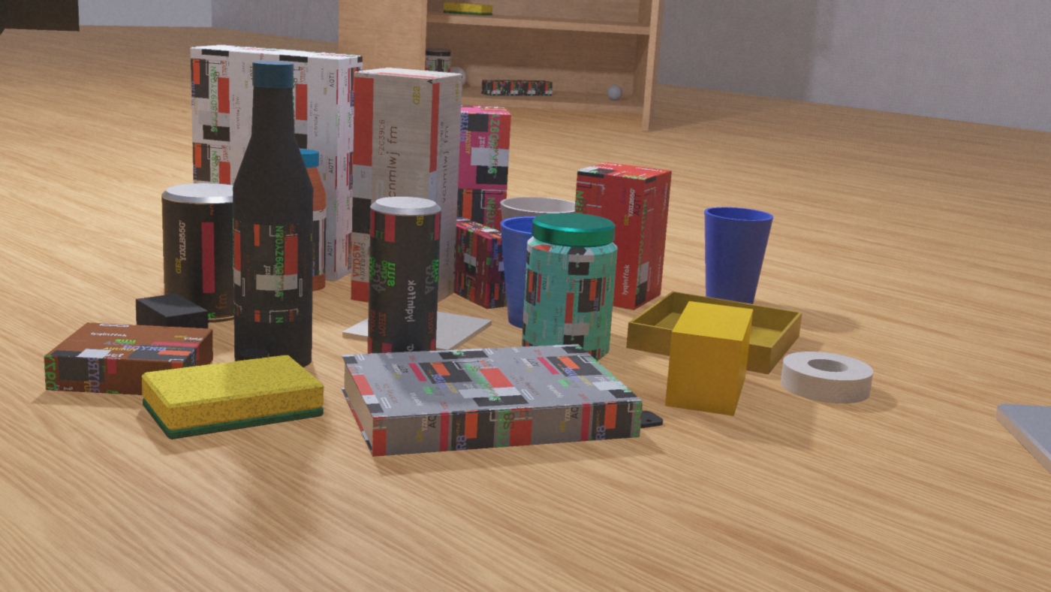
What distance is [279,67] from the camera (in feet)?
2.74

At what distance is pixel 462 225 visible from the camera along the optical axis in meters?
1.11

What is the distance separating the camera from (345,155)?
1.13 meters

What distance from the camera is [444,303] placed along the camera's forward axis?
3.590 ft

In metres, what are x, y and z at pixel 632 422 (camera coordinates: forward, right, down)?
(0.789, 0.074, 0.087)

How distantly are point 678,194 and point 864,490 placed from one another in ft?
3.50

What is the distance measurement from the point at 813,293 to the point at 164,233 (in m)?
0.66

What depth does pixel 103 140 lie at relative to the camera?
1957 mm

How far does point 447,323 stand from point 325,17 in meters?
4.31

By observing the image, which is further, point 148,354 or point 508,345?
point 508,345

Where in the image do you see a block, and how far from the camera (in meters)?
(709, 357), 0.838 meters

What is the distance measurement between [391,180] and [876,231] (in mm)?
788

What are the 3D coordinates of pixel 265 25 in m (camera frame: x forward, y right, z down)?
(5.384, -1.221, -1.270)

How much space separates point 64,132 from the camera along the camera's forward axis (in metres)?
2.02

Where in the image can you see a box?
(634, 222)

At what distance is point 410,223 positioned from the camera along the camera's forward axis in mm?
842

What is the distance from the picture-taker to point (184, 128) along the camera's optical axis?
2155 millimetres

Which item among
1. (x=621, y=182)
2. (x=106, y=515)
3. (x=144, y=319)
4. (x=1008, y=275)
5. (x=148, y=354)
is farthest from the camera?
(x=1008, y=275)

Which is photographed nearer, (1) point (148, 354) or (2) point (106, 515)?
(2) point (106, 515)
